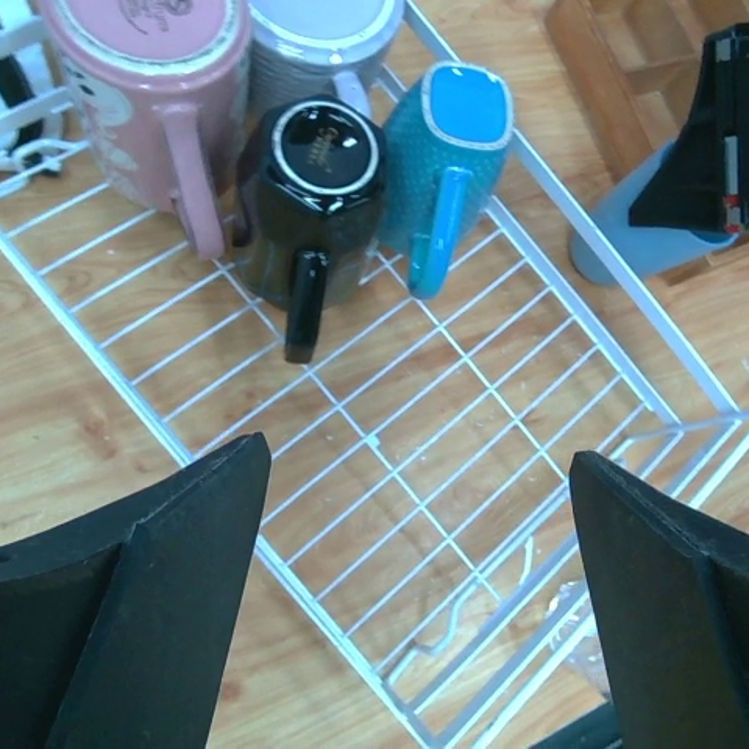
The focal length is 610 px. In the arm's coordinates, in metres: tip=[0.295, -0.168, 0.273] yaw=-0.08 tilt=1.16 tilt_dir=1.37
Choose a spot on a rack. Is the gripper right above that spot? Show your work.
Rack: at (425, 422)
Where the gripper would land: (309, 511)
Gap right in the picture ~ 0.075 m
Gap up in the picture ~ 0.064 m
Picture right, in the arm's axes = (cos(yaw), sin(yaw)) = (cos(-0.08), sin(-0.08)) = (0.997, -0.080)
Picture up, in the arm's axes = (-sin(yaw), cos(yaw)) = (0.080, 0.997)
Move = gap right * picture right + gap up * picture up = 0.075 * (0.997, -0.080) + 0.064 * (0.080, 0.997) = (0.080, 0.058) m
Goal = tip + move = (0.295, -0.168) + (0.080, 0.058) = (0.375, -0.110) m
Length of the move = sqrt(0.080**2 + 0.058**2) = 0.099 m
Lined up (within 0.02 m)? 0.099 >= 0.02, so no
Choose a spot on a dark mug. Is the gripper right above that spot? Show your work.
Dark mug: at (314, 184)
Where the gripper would land: (309, 511)
Gap right in the picture ~ -0.025 m
Gap up in the picture ~ 0.130 m
Picture right, in the arm's axes = (cos(yaw), sin(yaw)) = (cos(-0.08), sin(-0.08)) = (0.997, -0.080)
Picture up, in the arm's axes = (-sin(yaw), cos(yaw)) = (0.080, 0.997)
Move = gap right * picture right + gap up * picture up = -0.025 * (0.997, -0.080) + 0.130 * (0.080, 0.997) = (-0.015, 0.132) m
Goal = tip + move = (0.295, -0.168) + (-0.015, 0.132) = (0.280, -0.036) m
Length of the move = sqrt((-0.015)**2 + 0.132**2) = 0.133 m
Lined up (within 0.02 m)? 0.133 >= 0.02, so no
